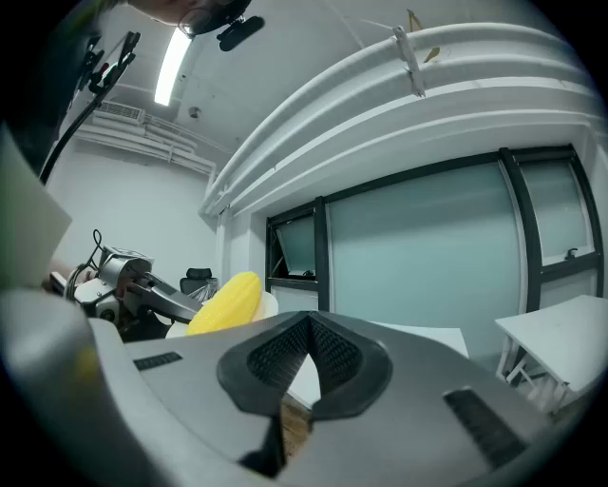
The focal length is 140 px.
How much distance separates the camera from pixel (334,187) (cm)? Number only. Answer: 120
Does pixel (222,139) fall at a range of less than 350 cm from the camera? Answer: Yes.
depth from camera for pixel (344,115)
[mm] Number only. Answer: 677
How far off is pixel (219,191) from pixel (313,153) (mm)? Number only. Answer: 1254
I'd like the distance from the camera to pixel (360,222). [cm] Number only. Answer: 116
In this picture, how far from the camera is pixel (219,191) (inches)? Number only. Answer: 62
